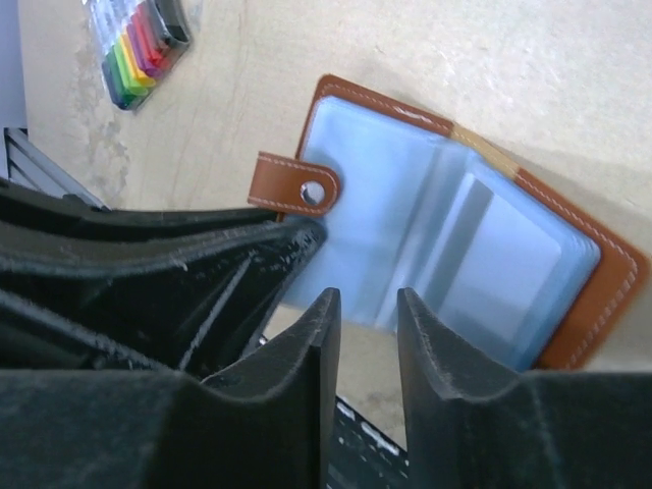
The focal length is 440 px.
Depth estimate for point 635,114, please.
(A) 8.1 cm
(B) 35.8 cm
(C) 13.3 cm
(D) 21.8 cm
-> (C)
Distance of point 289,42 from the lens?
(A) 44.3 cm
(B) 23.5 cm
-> (B)
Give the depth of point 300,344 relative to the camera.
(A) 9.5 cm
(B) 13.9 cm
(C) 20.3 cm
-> (A)
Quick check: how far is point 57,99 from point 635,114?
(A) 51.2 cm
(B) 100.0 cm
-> (A)
